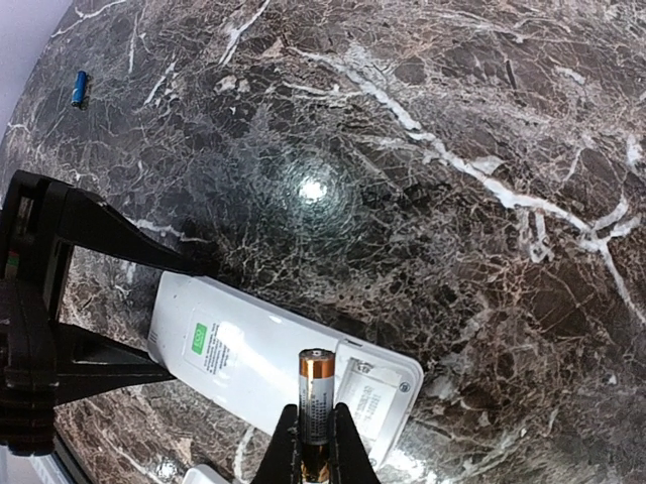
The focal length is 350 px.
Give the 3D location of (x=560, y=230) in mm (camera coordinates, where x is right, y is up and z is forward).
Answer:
(102, 5, 118)

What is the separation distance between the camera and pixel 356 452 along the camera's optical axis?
2.63 inches

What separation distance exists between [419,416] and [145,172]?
216 mm

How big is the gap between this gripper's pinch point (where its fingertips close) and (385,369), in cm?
4.3

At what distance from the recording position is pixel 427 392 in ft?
0.429

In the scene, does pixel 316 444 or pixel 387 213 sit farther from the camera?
pixel 387 213

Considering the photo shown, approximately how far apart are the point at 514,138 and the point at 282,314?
127 mm

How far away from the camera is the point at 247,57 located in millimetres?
191

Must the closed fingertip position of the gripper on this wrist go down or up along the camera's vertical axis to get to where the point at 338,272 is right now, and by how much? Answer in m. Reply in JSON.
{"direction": "up", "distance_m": 0.039}

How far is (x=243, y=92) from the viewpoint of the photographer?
0.188 meters

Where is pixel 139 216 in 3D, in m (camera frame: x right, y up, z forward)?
(-0.115, 0.018, 0.208)

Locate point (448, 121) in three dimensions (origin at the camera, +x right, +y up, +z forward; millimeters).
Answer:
(61, 55, 141)

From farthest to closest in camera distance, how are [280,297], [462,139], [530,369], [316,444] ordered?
[280,297] > [462,139] > [530,369] > [316,444]

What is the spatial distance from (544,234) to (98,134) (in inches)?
12.60

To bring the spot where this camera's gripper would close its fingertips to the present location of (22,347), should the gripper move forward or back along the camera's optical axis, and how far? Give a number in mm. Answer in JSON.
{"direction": "back", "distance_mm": 40}

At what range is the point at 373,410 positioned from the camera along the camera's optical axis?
12.7 centimetres

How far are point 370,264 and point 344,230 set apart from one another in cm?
2.0

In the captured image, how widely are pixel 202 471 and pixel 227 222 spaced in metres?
0.141

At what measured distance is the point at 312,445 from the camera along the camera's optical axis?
0.084 meters

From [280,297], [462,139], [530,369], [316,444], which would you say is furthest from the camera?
[280,297]

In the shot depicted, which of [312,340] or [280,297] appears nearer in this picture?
[312,340]

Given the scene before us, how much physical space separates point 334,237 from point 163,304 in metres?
0.095

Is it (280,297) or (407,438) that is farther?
(280,297)

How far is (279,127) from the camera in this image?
17.5cm

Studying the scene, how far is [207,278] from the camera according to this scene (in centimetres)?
16.6

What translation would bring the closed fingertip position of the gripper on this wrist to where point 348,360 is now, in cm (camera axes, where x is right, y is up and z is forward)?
(1.4, 0.5, 3.8)

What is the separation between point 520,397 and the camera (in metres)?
0.115
